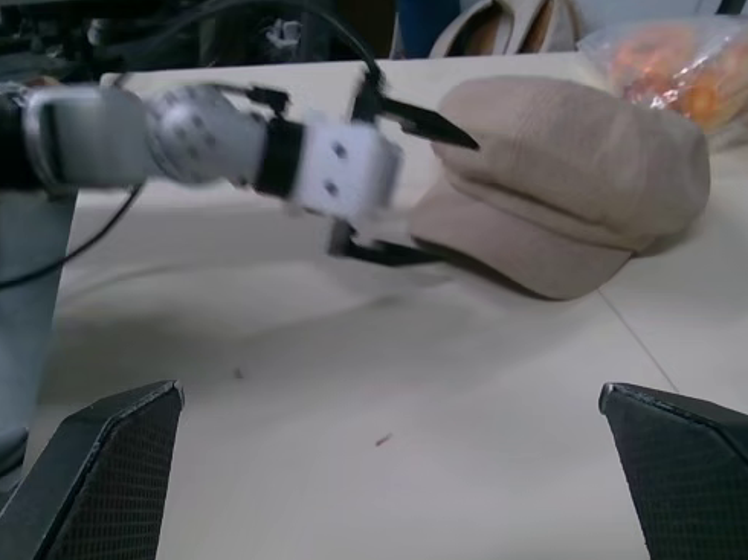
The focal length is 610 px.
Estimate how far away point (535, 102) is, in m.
0.425
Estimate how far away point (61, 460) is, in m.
0.069
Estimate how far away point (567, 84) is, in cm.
43.3
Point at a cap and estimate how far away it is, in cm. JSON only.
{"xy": [574, 179], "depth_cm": 41.2}
